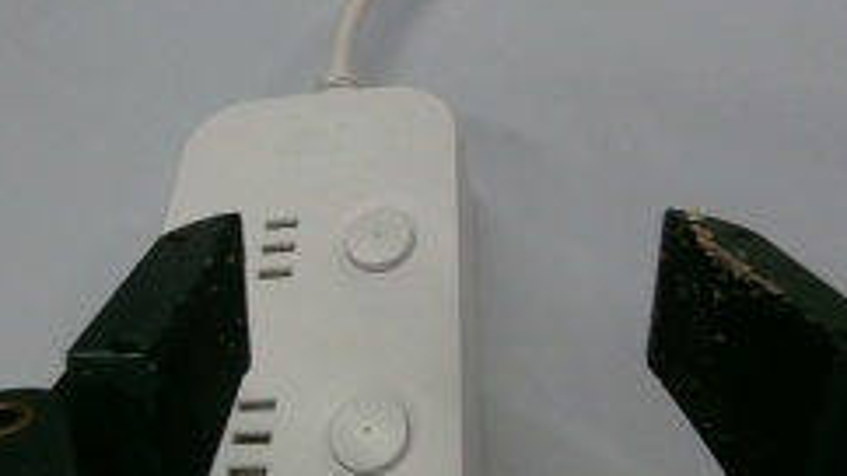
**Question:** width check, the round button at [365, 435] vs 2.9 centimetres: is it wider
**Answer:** No.

